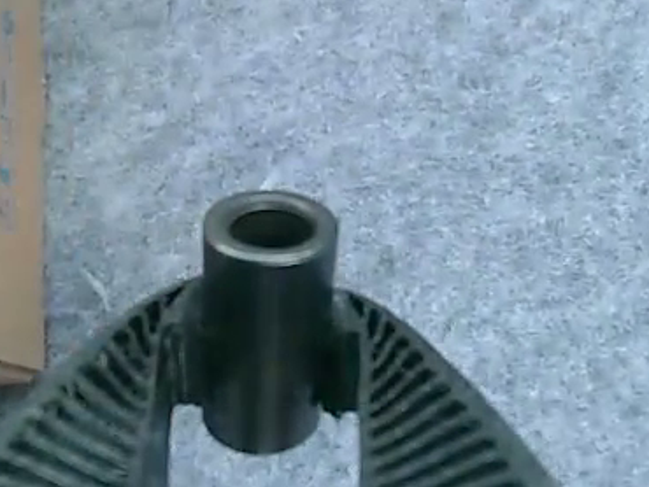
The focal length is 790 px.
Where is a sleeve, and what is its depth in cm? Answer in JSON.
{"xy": [267, 293], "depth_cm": 10.6}
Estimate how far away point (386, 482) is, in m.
0.09
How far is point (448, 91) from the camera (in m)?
0.23
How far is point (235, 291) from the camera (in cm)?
10.7
